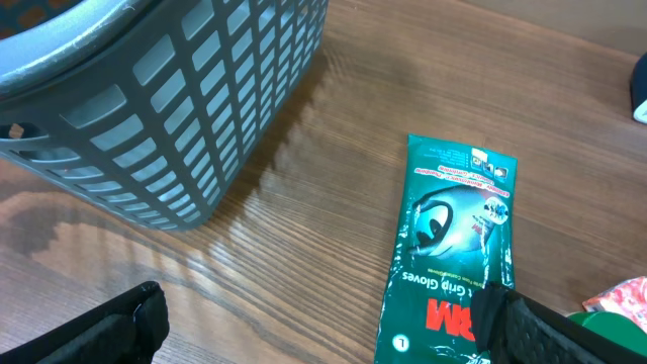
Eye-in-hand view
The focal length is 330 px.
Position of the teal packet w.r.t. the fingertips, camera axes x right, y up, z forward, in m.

(0.140, -0.043, 0.259)

